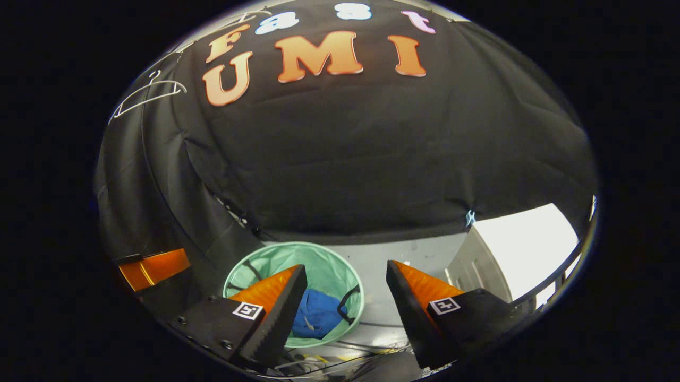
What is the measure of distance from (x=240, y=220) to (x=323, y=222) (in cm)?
55.8

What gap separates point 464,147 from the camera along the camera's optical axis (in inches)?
29.52

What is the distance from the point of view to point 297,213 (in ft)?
3.254

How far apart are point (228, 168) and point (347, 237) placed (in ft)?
3.024

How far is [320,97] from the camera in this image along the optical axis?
2.014ft

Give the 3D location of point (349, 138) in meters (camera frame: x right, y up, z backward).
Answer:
(0.033, 0.292, -0.734)

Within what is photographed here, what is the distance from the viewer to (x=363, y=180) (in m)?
0.868

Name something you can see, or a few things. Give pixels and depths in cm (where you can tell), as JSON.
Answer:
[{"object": "thin white hanger", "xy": [146, 95]}, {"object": "clothes", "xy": [317, 321], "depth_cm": 44.9}, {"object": "pale floor", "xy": [404, 259]}, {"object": "hamper", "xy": [319, 262], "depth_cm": 51.5}]

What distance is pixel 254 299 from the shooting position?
0.265ft

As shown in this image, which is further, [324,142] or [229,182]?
[229,182]

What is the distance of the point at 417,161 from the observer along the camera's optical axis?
81.1 cm

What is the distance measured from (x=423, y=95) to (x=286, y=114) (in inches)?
25.46

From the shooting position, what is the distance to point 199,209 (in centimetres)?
73.4

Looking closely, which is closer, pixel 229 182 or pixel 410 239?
pixel 229 182

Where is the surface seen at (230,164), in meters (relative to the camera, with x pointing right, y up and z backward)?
(-0.647, 0.200, -0.817)

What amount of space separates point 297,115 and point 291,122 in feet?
0.143

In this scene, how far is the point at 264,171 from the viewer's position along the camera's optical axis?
82.4 cm

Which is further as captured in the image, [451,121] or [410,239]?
[410,239]
